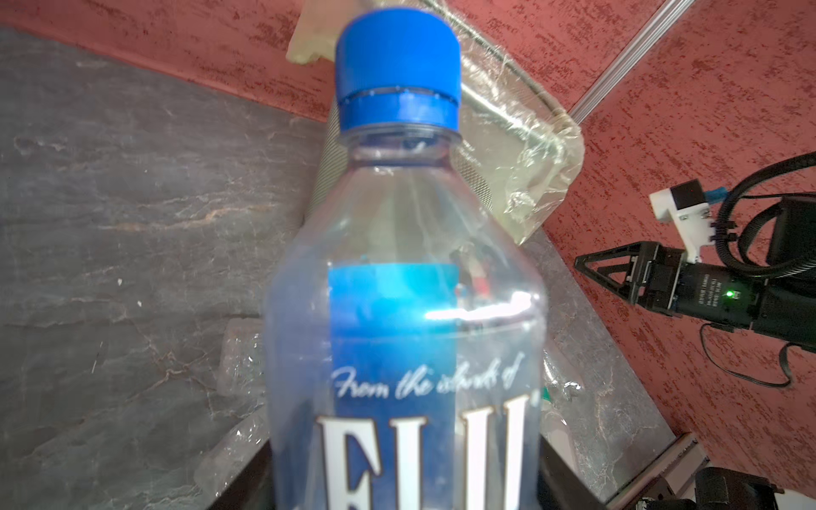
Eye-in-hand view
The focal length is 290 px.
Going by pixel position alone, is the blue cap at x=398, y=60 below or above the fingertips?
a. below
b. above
b
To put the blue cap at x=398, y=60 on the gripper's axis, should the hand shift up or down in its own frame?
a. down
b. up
b
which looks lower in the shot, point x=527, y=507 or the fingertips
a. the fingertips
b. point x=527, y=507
b
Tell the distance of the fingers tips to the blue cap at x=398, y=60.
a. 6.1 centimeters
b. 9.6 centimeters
b
